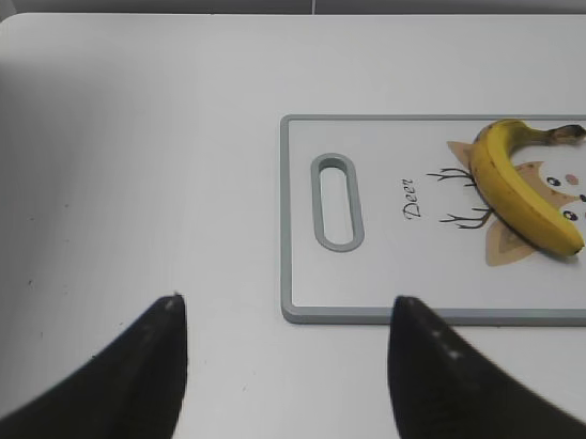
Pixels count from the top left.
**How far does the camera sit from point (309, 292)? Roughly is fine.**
40 centimeters

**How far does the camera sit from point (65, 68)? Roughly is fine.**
59 centimeters

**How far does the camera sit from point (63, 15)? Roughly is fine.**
67 centimeters

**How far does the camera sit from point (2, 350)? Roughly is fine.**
37 centimeters

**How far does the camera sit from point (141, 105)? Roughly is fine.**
55 centimeters

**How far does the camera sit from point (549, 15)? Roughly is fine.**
68 centimeters

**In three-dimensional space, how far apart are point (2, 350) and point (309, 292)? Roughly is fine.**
22 centimeters

